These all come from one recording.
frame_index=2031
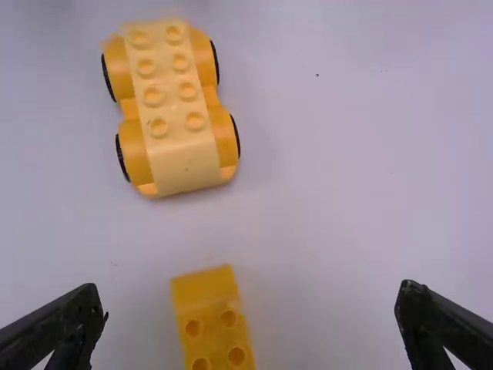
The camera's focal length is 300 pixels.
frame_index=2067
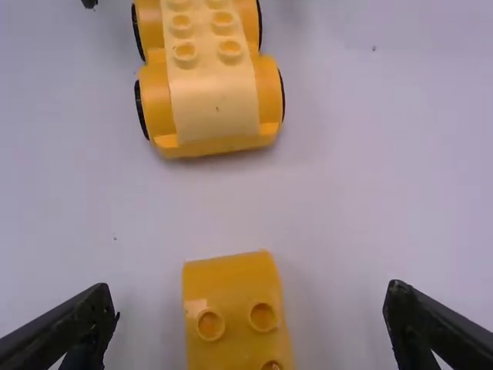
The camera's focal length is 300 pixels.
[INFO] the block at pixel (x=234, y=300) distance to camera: 3.7 inches
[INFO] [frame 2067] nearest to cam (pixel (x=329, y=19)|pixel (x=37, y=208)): Pixel (x=37, y=208)
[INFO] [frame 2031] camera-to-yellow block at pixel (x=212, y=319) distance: 5.4 inches
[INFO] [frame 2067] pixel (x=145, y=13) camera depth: 5.2 inches
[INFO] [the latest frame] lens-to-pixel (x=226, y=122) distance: 4.6 inches
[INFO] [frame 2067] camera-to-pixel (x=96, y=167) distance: 5.3 inches
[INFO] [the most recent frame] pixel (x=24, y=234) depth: 4.8 inches
